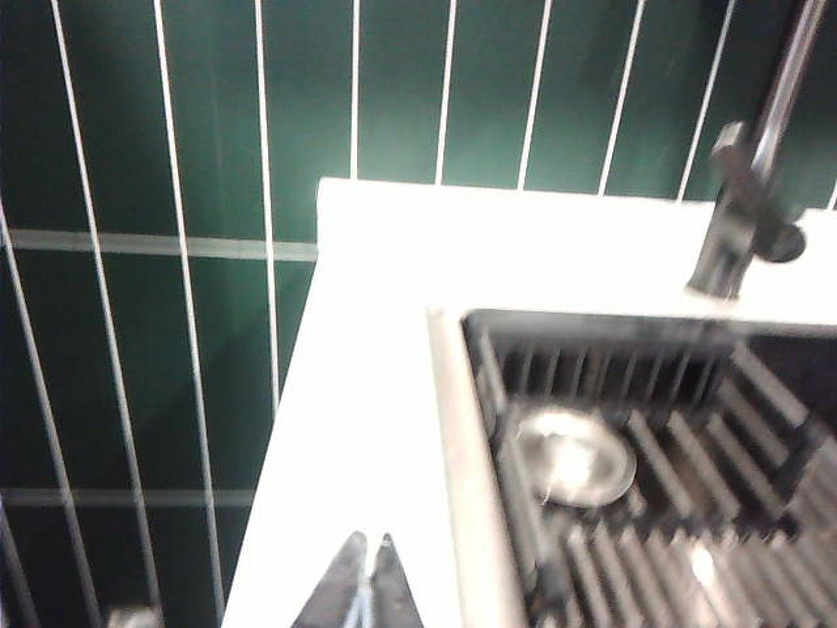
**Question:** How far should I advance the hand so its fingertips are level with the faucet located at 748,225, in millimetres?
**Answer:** Approximately 350 millimetres.

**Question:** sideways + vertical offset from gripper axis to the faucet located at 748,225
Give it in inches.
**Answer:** Move 9.4 inches right and 2.9 inches down.

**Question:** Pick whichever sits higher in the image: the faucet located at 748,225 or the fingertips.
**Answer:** The faucet located at 748,225 is higher in the image.

